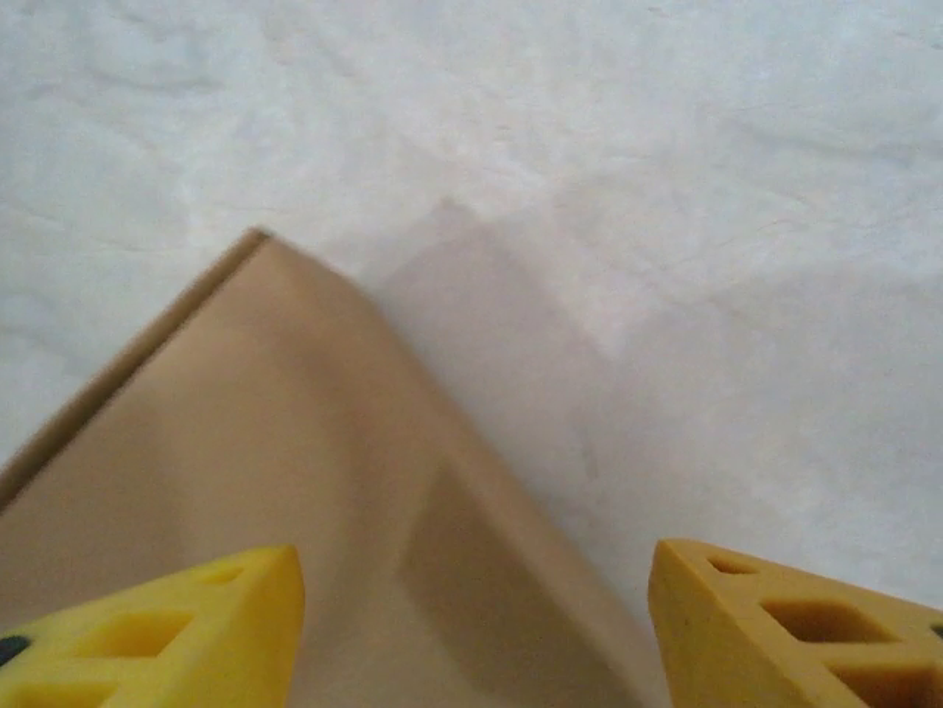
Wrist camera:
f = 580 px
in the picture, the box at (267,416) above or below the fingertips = above
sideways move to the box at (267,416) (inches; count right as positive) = -1.8
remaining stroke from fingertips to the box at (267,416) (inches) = 1.7
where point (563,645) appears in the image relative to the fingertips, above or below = below
